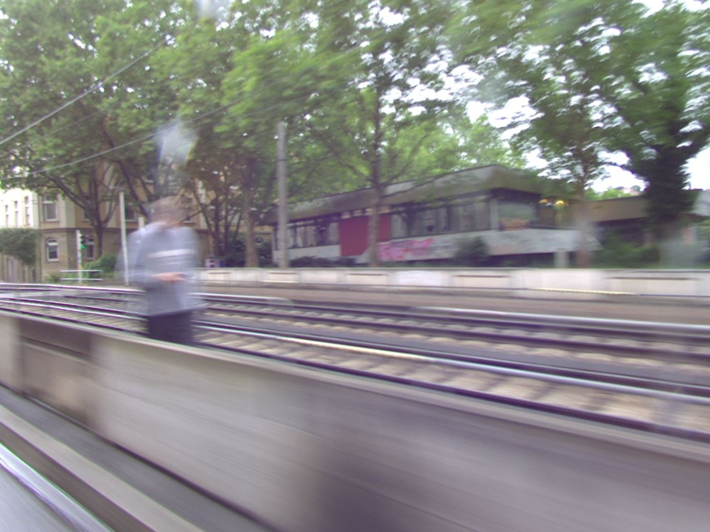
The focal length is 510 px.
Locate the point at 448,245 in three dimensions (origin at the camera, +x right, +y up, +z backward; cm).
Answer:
(520, 110, -2829)

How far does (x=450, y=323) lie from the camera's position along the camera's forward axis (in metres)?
11.1

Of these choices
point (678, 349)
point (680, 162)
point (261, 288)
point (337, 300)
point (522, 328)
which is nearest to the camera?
point (261, 288)

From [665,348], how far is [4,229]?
66.0 m

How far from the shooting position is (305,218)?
37380 mm

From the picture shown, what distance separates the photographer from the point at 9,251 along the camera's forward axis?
2171 inches

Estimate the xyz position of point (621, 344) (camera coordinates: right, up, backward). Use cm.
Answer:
(392, -112, -744)

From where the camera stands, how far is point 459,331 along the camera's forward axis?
363 inches

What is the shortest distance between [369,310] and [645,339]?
6.17 meters

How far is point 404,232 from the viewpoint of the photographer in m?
33.8

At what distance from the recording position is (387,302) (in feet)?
43.6

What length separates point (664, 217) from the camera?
25.7 metres

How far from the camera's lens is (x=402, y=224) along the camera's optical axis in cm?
3381

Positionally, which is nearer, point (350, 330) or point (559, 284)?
point (350, 330)

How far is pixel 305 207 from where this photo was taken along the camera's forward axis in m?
38.0

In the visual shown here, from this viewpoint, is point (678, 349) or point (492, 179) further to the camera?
point (492, 179)

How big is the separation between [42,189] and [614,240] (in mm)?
44481

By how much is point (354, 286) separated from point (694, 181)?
19270mm

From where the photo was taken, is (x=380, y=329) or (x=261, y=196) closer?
(x=380, y=329)

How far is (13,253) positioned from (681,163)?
59.9 m

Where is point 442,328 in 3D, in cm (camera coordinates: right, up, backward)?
(164, -113, -953)

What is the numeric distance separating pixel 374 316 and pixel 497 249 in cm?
1524

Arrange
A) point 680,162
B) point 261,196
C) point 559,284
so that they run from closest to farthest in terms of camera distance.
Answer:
1. point 559,284
2. point 680,162
3. point 261,196
